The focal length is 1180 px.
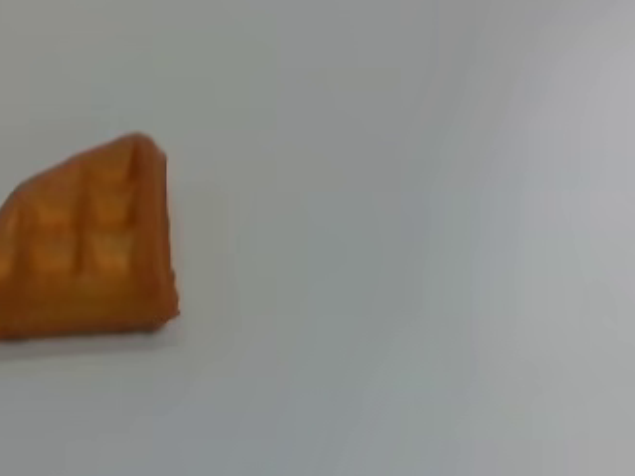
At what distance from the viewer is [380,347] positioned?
17.92 inches

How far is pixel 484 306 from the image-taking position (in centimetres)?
47.0

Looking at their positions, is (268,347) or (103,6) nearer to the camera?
(268,347)

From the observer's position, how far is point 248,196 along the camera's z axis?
1.648 ft

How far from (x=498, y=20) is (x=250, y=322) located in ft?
0.717

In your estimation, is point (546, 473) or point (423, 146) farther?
point (423, 146)

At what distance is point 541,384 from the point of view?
1.468 ft

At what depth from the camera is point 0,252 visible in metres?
0.446

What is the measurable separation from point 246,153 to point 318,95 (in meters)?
0.049

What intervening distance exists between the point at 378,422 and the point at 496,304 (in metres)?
0.074

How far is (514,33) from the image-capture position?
578mm

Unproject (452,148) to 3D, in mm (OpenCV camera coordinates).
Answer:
(59, -40, 526)

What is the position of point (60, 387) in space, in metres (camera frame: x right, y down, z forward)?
(-0.096, 0.056, 0.436)

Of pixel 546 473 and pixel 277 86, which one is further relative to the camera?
pixel 277 86

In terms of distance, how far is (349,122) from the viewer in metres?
0.534

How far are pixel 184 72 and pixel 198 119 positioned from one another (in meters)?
0.032

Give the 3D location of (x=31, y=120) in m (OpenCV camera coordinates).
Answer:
(-0.127, -0.052, 0.526)

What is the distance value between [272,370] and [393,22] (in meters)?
0.212

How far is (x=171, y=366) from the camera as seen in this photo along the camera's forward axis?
0.445 m

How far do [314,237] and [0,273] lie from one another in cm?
12.8

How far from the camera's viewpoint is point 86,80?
0.545m
